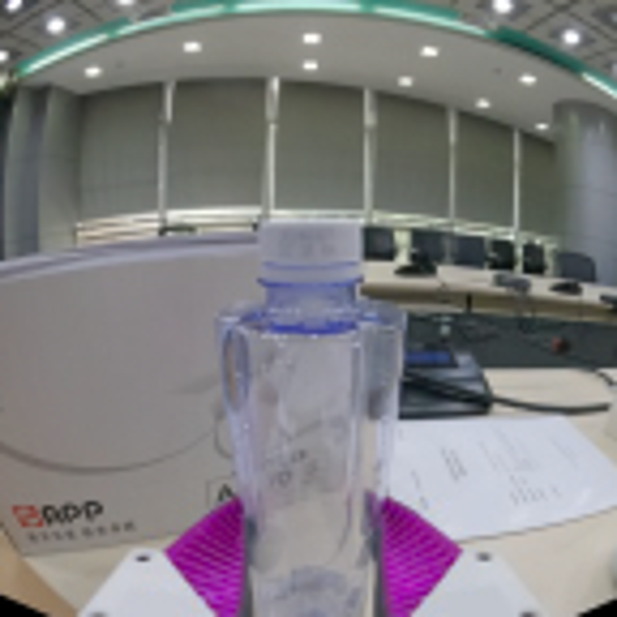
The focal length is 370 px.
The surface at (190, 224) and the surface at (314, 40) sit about 2.76 m from each other.
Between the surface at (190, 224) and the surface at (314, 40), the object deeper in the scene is the surface at (190, 224).
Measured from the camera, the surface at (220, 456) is 0.25 m away.
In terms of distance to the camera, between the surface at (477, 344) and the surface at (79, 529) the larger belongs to the surface at (477, 344).
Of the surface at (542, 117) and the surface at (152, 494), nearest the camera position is the surface at (152, 494).
